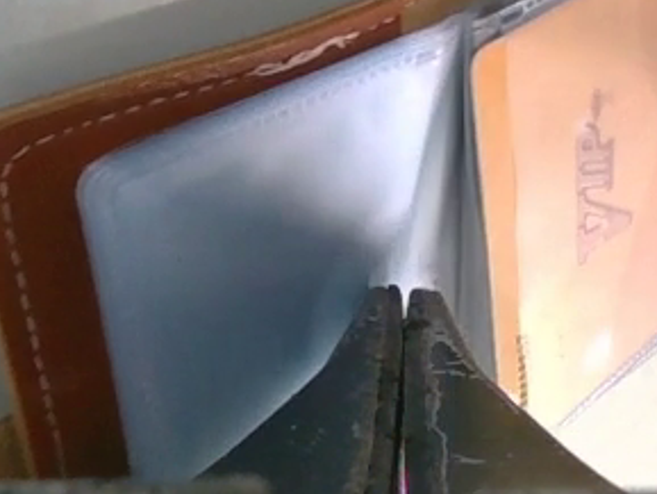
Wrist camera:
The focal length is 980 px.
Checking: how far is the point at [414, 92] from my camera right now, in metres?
Close to 0.133 m.
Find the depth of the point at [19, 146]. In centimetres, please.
The camera is 10.2 cm from the point at [19, 146].
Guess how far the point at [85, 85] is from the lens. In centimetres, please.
The point at [85, 85] sits about 10.6 cm away.
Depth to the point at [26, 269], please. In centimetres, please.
Around 10.8 cm.
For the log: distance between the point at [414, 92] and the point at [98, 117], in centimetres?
I'd say 4.6 cm.
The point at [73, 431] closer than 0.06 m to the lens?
no
